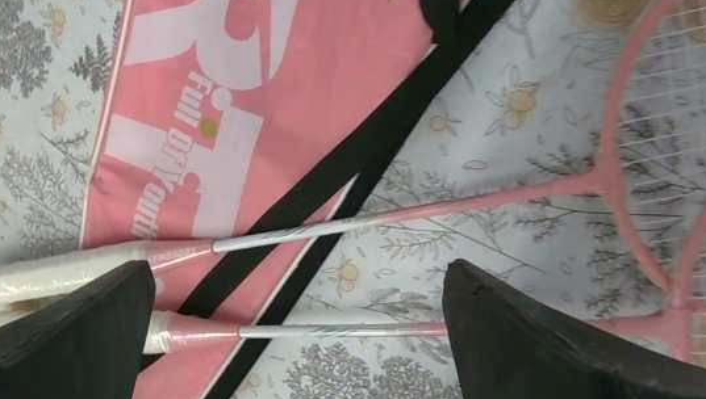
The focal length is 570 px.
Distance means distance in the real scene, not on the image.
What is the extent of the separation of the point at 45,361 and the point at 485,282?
87mm

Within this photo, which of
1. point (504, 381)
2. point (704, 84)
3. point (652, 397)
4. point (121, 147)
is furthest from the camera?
point (121, 147)

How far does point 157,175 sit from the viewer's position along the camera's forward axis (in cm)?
34.1

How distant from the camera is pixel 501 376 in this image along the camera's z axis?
110 millimetres

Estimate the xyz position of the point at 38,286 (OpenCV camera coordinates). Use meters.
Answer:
(-0.206, 0.057, 0.353)

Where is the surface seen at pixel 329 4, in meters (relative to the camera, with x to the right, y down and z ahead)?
(-0.013, -0.103, 0.301)

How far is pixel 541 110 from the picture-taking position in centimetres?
29.4

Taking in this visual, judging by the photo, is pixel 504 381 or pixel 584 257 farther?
pixel 584 257

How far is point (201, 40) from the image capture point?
0.32 m

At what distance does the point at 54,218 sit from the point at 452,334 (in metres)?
0.34

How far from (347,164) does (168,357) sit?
0.17m

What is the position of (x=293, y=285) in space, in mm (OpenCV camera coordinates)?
(-35, 50, 331)

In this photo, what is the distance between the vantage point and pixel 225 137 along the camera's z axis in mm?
322

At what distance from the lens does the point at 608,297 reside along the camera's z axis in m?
0.30

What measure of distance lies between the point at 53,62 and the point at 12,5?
0.05 meters

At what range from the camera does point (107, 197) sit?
1.149ft

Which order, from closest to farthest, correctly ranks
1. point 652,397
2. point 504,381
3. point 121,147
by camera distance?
point 652,397, point 504,381, point 121,147

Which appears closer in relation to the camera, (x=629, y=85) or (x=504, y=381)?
(x=504, y=381)

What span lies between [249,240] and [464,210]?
120 millimetres

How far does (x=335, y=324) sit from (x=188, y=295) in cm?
9.8

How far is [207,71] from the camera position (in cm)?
32.3

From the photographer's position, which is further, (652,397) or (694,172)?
(694,172)

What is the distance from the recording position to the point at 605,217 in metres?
0.29
